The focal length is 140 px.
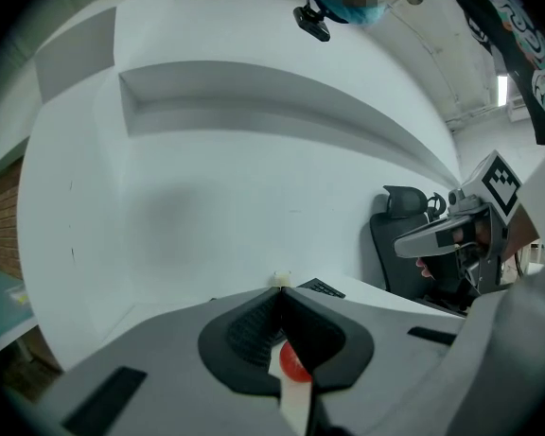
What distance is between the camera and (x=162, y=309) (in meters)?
0.346

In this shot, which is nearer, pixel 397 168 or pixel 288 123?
pixel 288 123

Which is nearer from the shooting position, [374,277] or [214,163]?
[214,163]

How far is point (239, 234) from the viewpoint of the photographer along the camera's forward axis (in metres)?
0.452

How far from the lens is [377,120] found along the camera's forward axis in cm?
48.8

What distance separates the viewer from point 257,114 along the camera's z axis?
1.614 feet

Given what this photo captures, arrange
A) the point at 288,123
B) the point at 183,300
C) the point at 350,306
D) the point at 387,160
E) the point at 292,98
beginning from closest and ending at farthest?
the point at 350,306, the point at 183,300, the point at 292,98, the point at 288,123, the point at 387,160

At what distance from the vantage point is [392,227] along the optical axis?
565mm

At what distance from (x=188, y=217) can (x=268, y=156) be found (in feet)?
1.108

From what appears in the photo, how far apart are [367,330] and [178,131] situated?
0.639 metres

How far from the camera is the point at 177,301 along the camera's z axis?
0.384 metres

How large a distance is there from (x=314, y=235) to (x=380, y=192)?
47.6 cm

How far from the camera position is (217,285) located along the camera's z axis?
0.421 metres

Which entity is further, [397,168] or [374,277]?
[397,168]

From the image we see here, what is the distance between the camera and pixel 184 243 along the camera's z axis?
407 mm

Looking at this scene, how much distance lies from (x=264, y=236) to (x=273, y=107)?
20.27 inches

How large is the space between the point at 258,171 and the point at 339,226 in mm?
382

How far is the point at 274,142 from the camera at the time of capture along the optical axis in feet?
1.650

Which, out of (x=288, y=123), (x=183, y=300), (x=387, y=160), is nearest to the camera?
(x=183, y=300)

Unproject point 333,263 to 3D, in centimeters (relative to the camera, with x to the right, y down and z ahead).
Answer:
(24.4, 18.4, 52.9)

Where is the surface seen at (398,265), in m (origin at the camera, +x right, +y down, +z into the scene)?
(0.605, 0.229, 0.524)

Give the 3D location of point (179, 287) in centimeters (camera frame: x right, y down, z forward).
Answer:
(-30.1, 21.9, 39.0)

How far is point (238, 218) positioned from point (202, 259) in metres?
0.175
